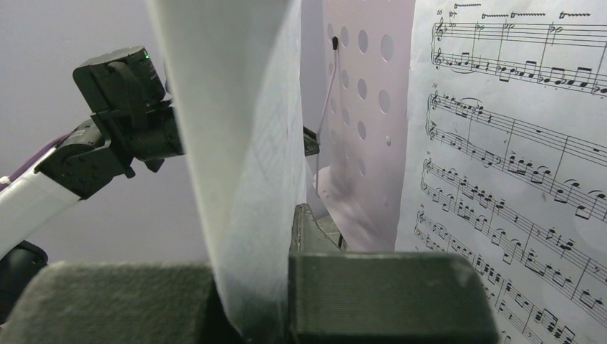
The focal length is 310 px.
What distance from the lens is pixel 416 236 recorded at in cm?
24.2

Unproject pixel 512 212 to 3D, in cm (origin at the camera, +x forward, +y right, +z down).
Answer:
(16.5, 10.9, 2.2)

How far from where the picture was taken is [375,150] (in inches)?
11.15

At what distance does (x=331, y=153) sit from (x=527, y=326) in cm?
26.4

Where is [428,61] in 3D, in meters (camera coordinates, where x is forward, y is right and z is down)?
(0.183, 0.071, -0.065)

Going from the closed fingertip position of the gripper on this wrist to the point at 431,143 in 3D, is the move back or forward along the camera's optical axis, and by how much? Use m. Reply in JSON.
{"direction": "forward", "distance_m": 0.052}

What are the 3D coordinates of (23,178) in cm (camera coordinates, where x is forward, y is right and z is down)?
(32.9, -30.6, 0.9)

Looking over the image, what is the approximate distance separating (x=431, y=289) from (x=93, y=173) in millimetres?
389

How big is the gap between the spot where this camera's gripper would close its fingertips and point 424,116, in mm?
109

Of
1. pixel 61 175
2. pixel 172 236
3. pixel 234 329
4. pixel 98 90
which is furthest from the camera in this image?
pixel 172 236

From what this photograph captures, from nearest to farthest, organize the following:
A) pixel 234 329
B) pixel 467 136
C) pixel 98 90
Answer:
pixel 234 329, pixel 467 136, pixel 98 90

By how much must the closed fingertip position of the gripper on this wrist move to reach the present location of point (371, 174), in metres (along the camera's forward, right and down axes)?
(0.151, 0.066, -0.015)

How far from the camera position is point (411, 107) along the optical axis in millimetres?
207

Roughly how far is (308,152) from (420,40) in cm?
18.1

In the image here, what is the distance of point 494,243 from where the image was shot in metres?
0.180

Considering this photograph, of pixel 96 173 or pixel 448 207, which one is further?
pixel 96 173

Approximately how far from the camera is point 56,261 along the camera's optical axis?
0.744 meters

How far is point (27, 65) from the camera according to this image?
549mm

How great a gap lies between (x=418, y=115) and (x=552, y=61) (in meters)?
0.081

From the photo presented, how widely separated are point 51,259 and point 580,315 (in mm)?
964

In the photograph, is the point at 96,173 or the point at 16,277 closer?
the point at 96,173

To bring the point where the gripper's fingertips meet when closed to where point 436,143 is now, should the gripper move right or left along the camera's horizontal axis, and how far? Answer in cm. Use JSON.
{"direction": "right", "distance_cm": 8.7}

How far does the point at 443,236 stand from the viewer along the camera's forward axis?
0.216 metres

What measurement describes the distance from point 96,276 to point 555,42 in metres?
0.169

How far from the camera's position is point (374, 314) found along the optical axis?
0.030 metres

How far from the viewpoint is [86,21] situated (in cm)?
54.5

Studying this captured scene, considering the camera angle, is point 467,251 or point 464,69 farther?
point 467,251
